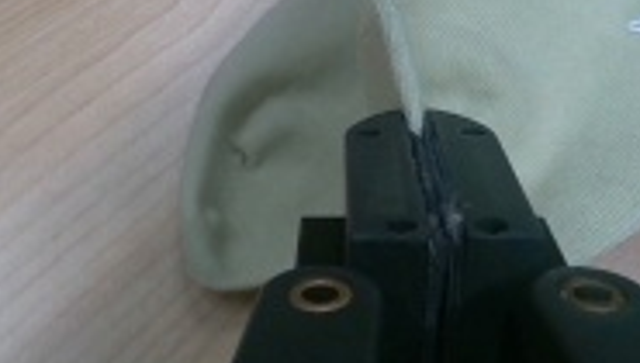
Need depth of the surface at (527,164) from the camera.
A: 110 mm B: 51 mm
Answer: A
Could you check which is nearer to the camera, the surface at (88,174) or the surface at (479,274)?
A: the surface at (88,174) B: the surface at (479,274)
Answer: B
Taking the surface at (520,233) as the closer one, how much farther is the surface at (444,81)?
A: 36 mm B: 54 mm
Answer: A
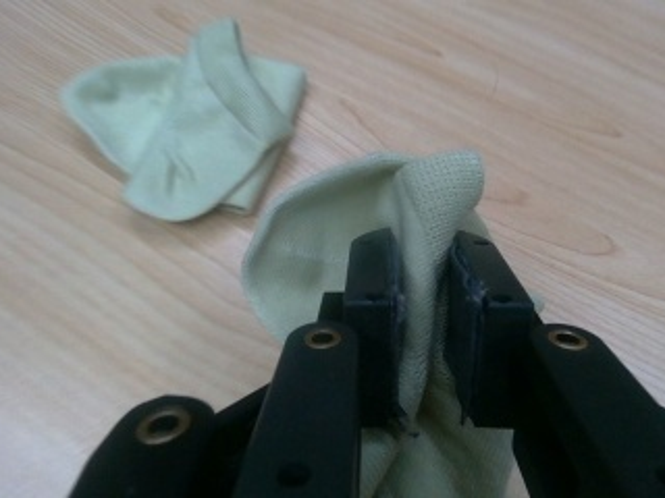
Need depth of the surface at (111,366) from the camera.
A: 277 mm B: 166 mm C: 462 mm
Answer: B
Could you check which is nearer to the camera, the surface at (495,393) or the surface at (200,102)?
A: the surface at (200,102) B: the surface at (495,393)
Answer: B
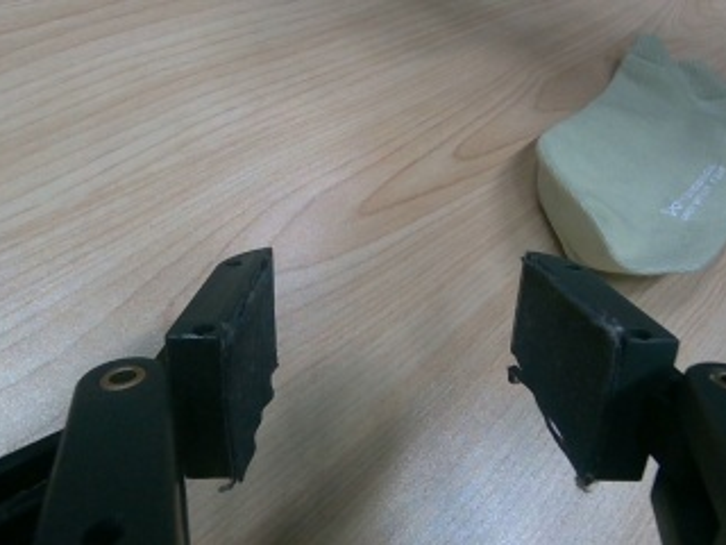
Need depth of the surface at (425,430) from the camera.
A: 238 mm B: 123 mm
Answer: B
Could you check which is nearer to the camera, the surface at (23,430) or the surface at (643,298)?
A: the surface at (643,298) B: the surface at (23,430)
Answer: B
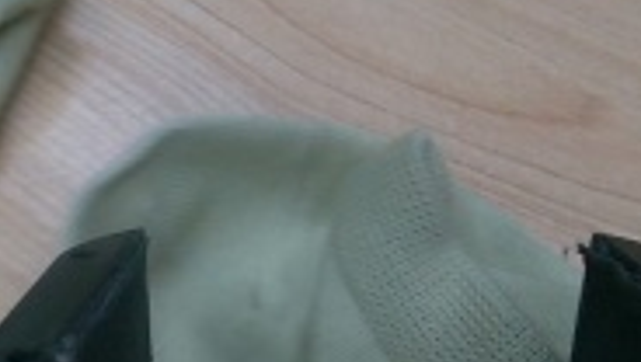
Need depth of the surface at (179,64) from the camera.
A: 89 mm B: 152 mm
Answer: B
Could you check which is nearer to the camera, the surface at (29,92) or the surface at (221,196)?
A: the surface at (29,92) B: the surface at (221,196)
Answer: B
